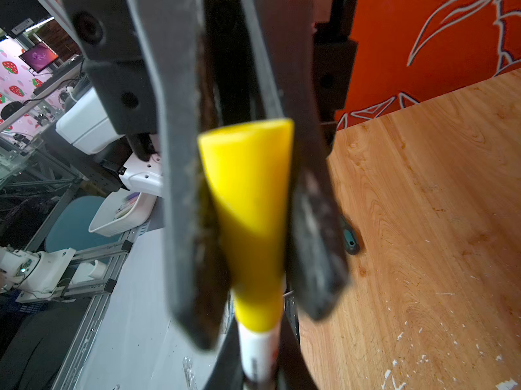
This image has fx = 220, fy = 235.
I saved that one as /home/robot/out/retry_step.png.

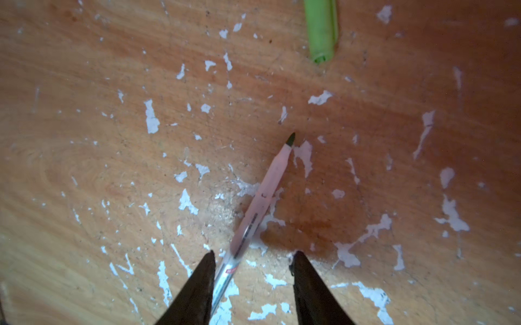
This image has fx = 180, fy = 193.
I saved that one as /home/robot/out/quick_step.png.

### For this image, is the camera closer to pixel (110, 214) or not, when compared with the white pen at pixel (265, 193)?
no

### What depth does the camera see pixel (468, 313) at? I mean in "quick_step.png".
about 10 cm

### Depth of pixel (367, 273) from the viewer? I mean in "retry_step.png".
about 36 cm

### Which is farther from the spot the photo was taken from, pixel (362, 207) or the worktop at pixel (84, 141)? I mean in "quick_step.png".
the worktop at pixel (84, 141)

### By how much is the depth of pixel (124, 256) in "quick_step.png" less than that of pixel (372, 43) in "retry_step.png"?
33 cm

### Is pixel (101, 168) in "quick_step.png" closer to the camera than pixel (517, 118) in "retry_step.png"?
yes

